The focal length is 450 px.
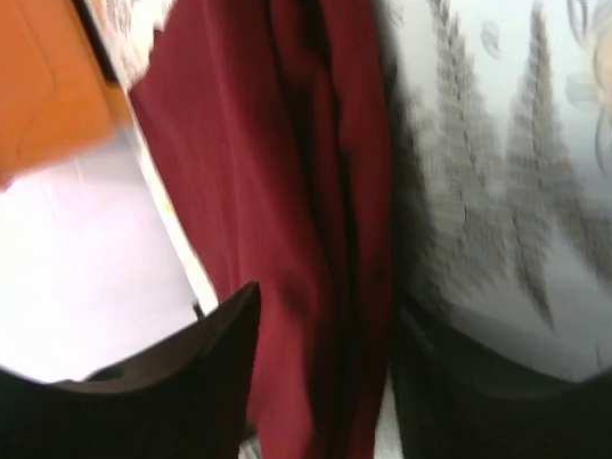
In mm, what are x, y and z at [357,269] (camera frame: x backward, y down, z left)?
(-121, 11, -14)

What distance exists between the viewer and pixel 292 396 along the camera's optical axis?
15.2cm

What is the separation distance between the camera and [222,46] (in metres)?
0.12

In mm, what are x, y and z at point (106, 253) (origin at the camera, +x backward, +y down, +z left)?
(-768, 41, 337)

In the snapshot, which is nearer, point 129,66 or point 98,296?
point 129,66

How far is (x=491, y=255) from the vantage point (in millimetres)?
98

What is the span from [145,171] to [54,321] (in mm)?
300

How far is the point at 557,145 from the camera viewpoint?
0.07 meters

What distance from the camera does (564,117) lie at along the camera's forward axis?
7.0 centimetres

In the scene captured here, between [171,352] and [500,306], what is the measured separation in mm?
73

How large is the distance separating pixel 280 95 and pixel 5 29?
46.6cm

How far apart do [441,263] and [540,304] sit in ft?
0.10

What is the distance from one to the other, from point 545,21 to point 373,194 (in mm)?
54

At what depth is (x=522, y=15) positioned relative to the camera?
0.227 ft

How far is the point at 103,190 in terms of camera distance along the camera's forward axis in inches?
29.32

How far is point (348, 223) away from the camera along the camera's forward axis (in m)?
0.12

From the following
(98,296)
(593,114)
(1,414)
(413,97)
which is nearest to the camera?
(1,414)

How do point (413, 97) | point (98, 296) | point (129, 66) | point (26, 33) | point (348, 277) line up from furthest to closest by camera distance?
point (98, 296) → point (26, 33) → point (129, 66) → point (348, 277) → point (413, 97)

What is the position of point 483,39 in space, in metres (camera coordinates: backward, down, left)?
(-0.077, -0.033, -0.031)

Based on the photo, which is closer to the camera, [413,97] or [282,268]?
[413,97]

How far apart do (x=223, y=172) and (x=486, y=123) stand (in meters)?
0.13

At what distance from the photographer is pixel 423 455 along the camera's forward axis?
8.7 cm

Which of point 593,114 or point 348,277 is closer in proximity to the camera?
point 593,114
